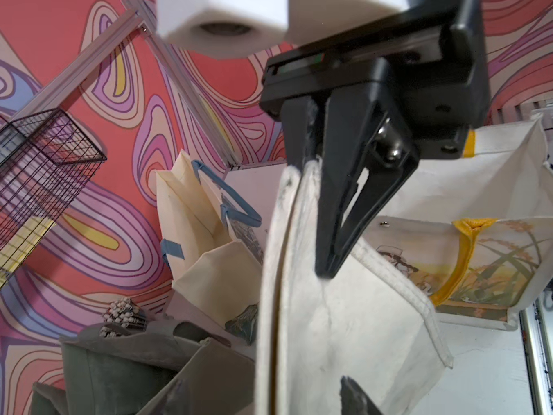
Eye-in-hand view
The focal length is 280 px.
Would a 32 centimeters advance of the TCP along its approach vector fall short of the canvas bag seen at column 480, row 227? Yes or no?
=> no
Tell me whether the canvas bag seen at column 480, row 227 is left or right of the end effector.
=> right
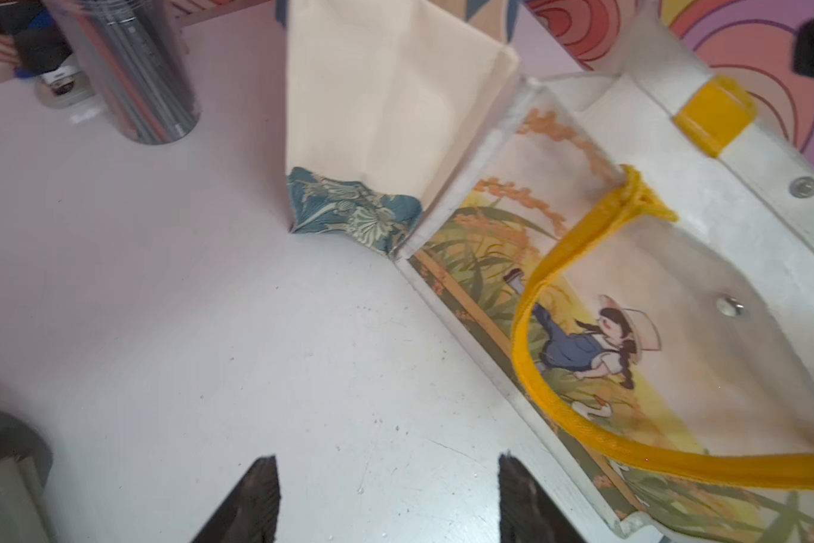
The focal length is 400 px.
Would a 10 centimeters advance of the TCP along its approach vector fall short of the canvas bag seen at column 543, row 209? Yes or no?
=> yes
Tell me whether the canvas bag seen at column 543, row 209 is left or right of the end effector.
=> right
